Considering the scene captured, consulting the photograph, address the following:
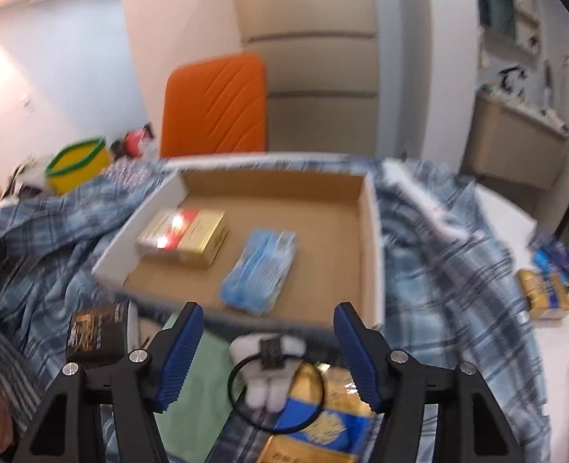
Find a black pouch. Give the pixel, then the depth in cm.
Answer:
(95,331), 13.5 cm

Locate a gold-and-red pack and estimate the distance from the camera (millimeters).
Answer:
[182,232], 235 millimeters

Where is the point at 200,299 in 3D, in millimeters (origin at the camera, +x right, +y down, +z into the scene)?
(-72, 59, 204)

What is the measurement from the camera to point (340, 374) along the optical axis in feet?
0.439

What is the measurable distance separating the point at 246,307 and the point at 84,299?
178 millimetres

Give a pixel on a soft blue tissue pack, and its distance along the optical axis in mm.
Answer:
(258, 269), 194 mm

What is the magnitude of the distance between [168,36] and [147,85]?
1.276 feet

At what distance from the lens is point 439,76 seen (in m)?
0.755

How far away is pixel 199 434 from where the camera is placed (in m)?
0.115

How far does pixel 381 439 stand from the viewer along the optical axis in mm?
43

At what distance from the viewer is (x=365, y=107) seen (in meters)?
0.869

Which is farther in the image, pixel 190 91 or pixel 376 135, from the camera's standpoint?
pixel 376 135

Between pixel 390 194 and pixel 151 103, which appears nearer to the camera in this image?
pixel 390 194

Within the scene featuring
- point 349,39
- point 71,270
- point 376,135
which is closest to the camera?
point 71,270

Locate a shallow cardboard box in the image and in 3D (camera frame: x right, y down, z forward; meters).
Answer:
(371, 225), at (0.075, -0.005, 0.209)

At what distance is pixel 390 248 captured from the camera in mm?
228

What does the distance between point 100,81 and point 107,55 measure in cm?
36.1

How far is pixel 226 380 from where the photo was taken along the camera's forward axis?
0.141 metres

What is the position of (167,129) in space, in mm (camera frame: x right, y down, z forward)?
(-340, -305, 639)

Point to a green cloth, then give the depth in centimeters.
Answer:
[190,399], 12.9 centimeters

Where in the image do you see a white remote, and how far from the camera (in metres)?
[427,206], 0.240 metres

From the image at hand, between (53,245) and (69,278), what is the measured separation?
0.061 m

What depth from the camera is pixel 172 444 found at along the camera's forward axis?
0.351 feet
